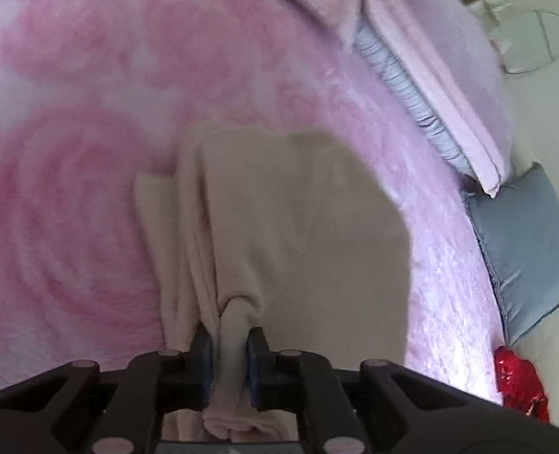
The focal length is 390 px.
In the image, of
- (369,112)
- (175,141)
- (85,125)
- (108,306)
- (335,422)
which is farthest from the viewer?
(369,112)

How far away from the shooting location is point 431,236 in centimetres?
63.3

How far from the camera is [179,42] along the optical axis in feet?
0.936

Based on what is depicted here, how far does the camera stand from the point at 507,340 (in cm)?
89.5

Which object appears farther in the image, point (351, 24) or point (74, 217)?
point (351, 24)

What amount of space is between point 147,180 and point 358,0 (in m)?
0.464

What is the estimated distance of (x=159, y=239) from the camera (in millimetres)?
192

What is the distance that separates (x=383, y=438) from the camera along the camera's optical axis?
7.5cm

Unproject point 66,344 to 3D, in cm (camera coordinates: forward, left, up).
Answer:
(14.0, 8.8, -4.9)

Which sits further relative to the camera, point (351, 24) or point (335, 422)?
point (351, 24)

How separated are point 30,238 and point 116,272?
45 mm

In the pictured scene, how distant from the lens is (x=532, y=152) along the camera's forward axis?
135.9 centimetres

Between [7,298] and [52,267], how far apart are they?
2.6 centimetres

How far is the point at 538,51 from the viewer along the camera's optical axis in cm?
152.9

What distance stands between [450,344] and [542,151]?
1.320 meters

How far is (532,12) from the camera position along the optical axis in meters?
1.606

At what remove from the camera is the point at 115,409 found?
0.219 feet

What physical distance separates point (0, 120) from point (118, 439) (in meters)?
0.167

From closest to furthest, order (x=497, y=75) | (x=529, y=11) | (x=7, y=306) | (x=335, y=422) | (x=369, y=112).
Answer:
1. (x=335, y=422)
2. (x=7, y=306)
3. (x=369, y=112)
4. (x=497, y=75)
5. (x=529, y=11)

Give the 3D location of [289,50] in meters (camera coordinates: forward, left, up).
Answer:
(0.440, -0.016, 0.212)

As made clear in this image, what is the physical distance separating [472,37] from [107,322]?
94.2 cm

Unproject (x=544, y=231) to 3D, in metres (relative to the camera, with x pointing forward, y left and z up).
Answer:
(0.941, -0.769, -0.001)

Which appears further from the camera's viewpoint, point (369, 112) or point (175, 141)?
point (369, 112)
